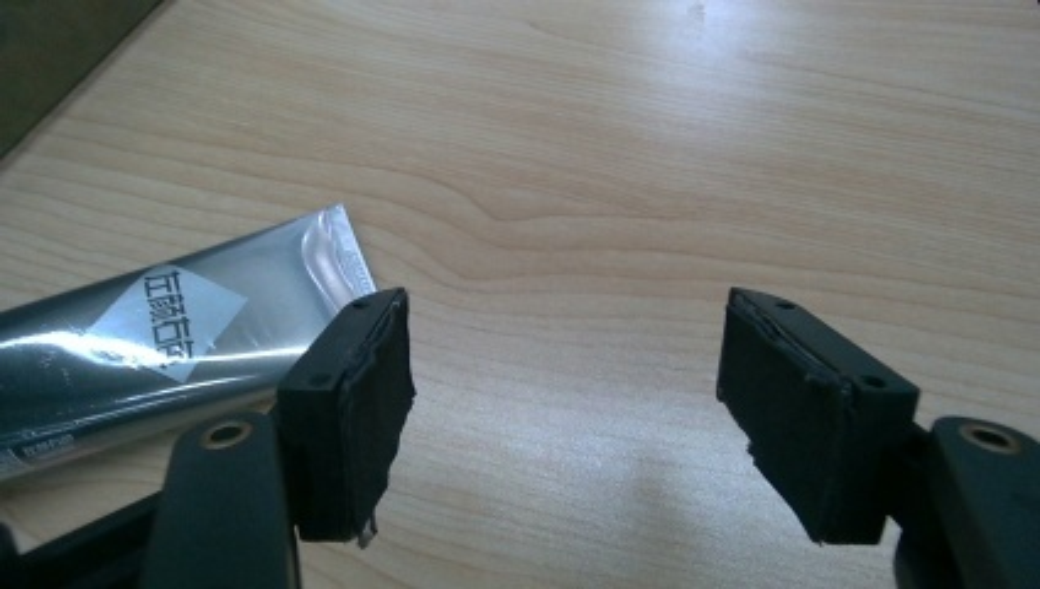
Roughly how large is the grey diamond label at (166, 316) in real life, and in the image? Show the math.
Actual span ≈ 2.9 cm
Edges: (133, 364), (197, 275)
Span in pixels = √((197 - 133)² + (364 - 275)²) = 110 px
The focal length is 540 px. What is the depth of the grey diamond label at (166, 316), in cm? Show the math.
Depth = focal length · actual span / span in pixels = 540 · 2.9 / 110 = 14.2 cm
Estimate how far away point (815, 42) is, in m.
0.221
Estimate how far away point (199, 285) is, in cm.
15.3
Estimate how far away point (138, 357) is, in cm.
14.0
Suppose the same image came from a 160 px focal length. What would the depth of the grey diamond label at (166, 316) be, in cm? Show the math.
Depth = focal length · actual span / span in pixels = 160 · 2.9 / 110 = 4.2 cm
